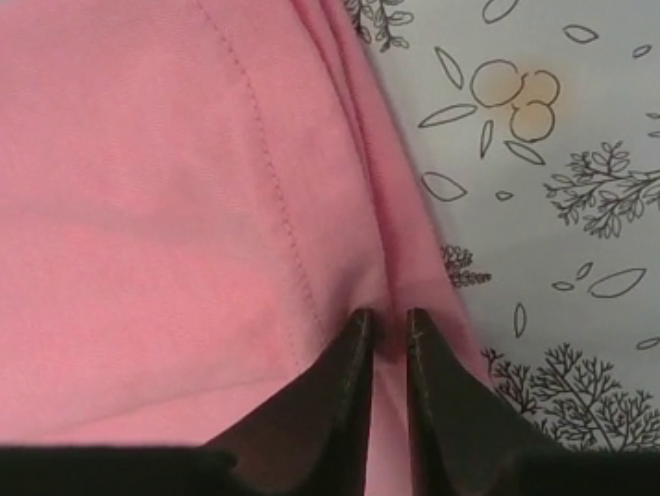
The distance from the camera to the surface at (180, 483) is 4 centimeters.
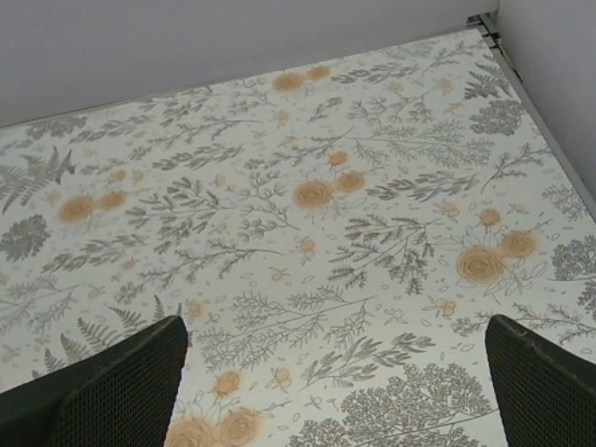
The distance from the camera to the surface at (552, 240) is 44 centimeters.
